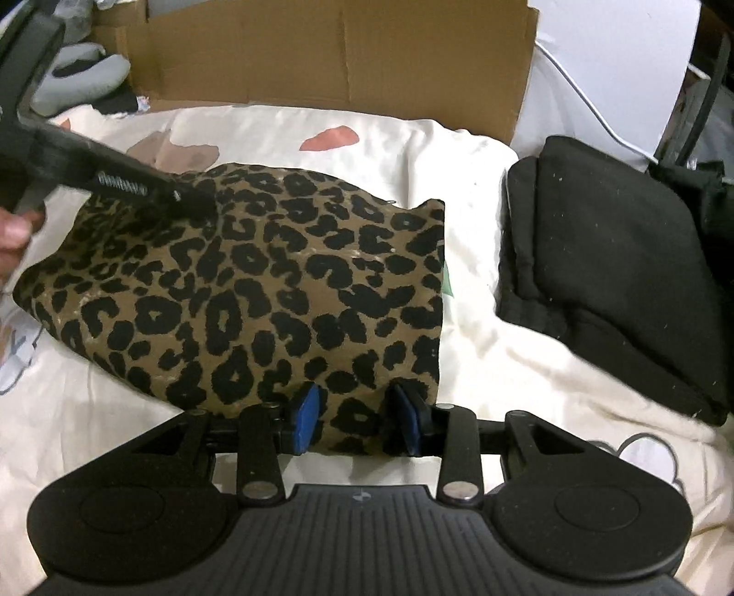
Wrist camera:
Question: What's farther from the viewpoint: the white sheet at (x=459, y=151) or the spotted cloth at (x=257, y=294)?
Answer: the white sheet

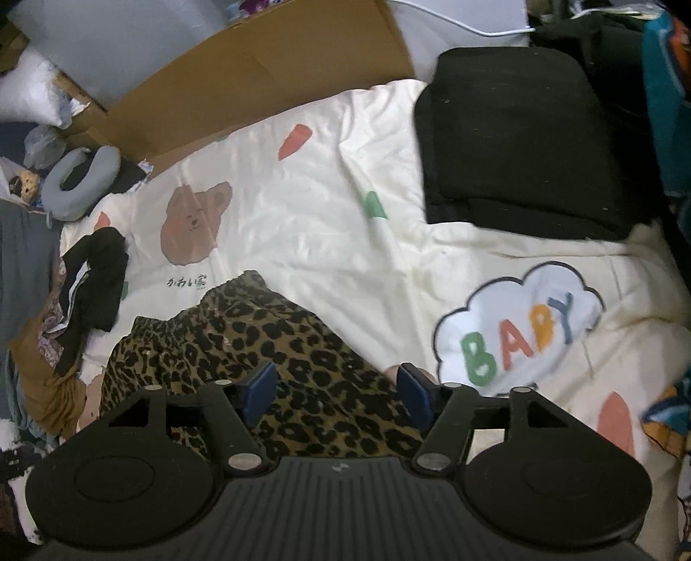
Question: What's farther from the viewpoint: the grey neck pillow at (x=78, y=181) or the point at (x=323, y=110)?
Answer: the grey neck pillow at (x=78, y=181)

